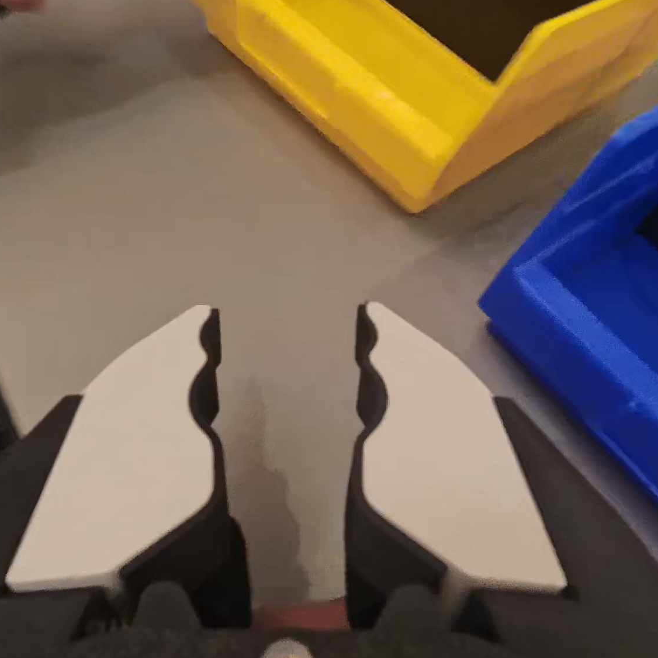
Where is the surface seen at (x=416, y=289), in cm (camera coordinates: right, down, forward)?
(4.1, -1.8, 23.4)

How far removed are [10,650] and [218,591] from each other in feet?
0.365

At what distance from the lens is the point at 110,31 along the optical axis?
0.280 metres

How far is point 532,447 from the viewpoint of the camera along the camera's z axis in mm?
84

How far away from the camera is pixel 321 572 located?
6.32 inches

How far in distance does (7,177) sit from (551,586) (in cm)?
25.5

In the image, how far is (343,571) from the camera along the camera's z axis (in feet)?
0.532

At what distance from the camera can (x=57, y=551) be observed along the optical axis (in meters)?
0.060

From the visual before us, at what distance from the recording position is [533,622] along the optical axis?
5.8 centimetres

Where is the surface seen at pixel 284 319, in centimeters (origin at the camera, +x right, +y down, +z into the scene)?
(-2.1, -0.3, 20.8)

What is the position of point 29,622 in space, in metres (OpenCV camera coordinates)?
(-0.036, 0.036, 0.053)

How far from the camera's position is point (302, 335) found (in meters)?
0.206

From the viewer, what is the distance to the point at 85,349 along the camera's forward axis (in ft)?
0.588

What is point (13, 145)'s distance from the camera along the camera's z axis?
0.727 ft
